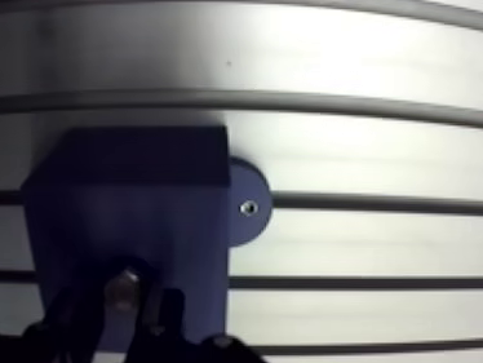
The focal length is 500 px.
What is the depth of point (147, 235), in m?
0.17
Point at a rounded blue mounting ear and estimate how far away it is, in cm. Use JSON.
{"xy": [251, 204], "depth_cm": 23.5}
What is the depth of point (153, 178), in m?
0.17
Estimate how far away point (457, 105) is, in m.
0.21
